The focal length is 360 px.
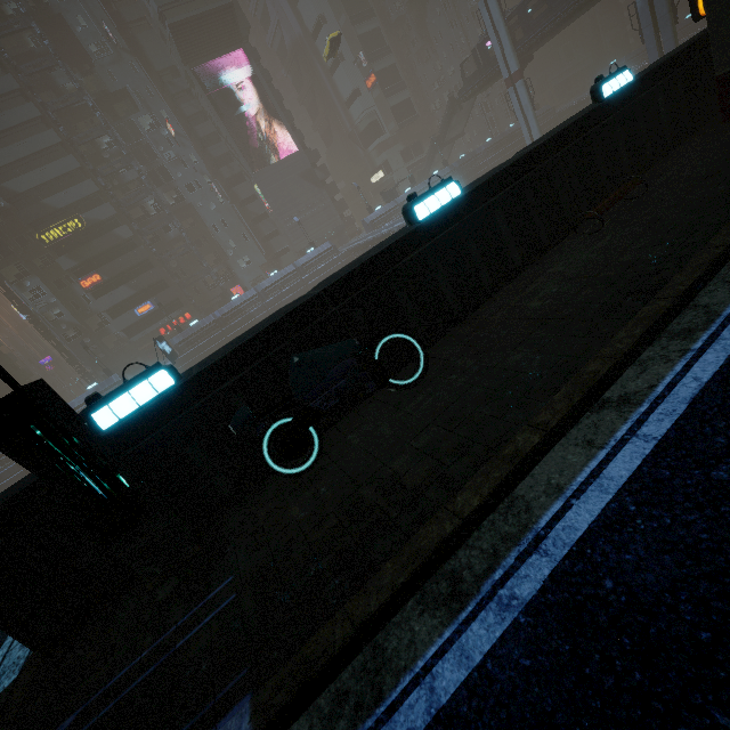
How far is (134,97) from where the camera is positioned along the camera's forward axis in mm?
47906

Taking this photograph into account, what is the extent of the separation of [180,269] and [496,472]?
5827 centimetres

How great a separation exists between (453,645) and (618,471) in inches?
72.1

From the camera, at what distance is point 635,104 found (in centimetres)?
855

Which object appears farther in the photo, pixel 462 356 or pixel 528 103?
pixel 528 103

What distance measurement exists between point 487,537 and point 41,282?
59644 mm

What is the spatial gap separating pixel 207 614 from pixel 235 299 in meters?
44.9

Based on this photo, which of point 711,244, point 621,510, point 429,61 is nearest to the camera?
point 621,510

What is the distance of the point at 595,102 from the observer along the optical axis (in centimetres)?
834

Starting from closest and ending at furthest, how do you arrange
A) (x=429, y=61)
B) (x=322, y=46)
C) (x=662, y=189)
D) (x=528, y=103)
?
1. (x=662, y=189)
2. (x=528, y=103)
3. (x=322, y=46)
4. (x=429, y=61)

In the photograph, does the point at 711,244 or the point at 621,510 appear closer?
the point at 621,510

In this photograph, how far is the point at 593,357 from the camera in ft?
13.8

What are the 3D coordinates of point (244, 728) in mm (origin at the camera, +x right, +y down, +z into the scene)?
(-901, 2720, 2732)

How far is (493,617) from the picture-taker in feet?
8.25

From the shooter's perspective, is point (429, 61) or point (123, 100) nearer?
point (123, 100)

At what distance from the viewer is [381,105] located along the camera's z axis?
68125mm

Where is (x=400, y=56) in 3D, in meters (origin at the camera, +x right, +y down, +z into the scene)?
(7.80, -66.94, 79.19)

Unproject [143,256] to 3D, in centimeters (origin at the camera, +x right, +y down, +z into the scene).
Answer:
(-2906, -1427, 4781)

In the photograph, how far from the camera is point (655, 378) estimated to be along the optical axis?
3.53 meters

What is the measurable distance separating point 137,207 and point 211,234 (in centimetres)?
977

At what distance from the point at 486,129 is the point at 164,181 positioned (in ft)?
201

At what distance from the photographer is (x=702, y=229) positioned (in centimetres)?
539

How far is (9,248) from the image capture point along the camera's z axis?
142ft
